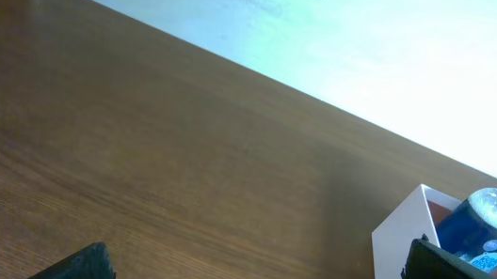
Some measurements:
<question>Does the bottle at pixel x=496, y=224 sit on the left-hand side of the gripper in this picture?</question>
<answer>no</answer>
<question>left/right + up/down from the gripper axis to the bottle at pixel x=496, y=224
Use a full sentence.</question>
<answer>In the end effector's frame, pointing the fingers straight at the bottle at pixel x=496, y=224 calls for a shift of 20.7 centimeters right and 10.4 centimeters down.</answer>
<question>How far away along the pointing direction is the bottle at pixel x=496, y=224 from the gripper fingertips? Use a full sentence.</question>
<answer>The approach depth from the fingertips to the bottle at pixel x=496, y=224 is about 14.0 centimeters.</answer>
